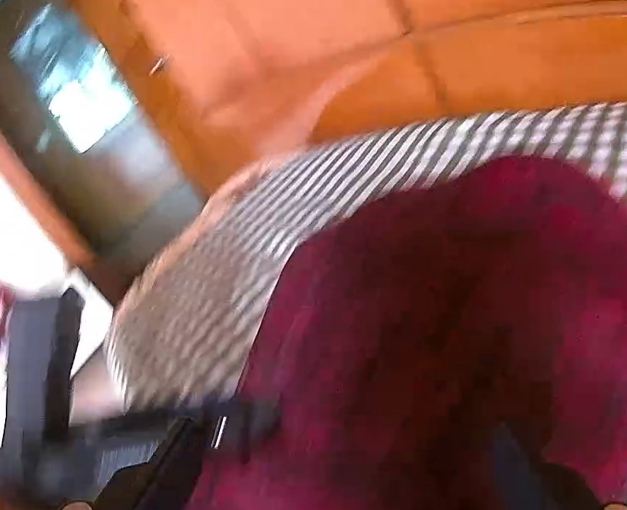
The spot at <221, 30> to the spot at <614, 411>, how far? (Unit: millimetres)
890 mm
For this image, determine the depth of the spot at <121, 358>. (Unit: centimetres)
49.0 cm
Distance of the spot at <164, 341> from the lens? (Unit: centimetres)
46.2 cm
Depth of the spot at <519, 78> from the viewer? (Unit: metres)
0.494 m
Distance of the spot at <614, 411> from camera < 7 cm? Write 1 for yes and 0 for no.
0
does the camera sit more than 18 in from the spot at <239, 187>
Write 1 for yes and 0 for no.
1
